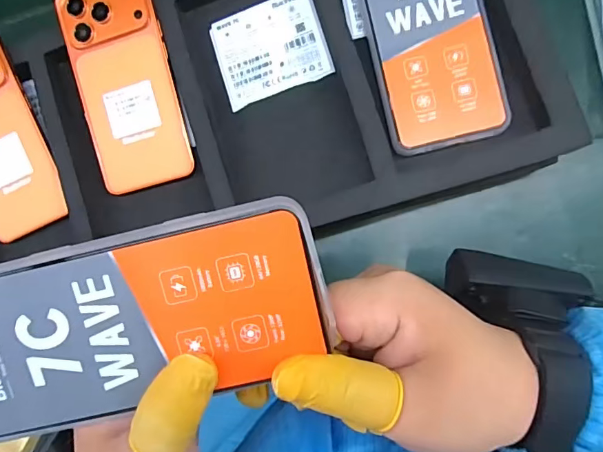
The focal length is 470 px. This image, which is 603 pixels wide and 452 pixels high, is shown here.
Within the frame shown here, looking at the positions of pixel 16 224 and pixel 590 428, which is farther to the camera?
pixel 16 224

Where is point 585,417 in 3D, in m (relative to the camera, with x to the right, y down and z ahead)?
(0.126, 0.086, 0.224)

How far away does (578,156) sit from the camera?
387 mm

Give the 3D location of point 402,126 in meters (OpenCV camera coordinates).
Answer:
(0.071, -0.071, 0.346)

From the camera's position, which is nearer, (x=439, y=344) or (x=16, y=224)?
(x=439, y=344)

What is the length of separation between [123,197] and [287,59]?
0.170 metres

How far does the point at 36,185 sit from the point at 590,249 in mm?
436

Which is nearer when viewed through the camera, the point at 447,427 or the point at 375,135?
the point at 447,427

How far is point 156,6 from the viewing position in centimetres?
35.4

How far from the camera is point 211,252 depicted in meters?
0.193

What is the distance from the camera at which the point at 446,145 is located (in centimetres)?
34.6

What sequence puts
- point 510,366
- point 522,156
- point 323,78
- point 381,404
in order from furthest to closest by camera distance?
point 323,78, point 522,156, point 510,366, point 381,404

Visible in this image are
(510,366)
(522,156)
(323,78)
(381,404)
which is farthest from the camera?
(323,78)

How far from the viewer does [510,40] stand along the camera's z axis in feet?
1.102

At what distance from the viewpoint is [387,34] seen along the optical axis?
349mm

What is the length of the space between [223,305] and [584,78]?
1.136ft

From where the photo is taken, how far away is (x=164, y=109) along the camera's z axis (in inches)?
14.11

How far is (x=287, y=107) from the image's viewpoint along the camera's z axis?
0.369 m

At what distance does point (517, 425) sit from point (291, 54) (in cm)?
28.8

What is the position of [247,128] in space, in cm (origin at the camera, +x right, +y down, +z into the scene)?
(-4.3, -7.7, 36.7)

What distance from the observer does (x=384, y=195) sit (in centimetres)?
33.5

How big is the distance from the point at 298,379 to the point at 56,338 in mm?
106

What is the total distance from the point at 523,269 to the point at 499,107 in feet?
0.398
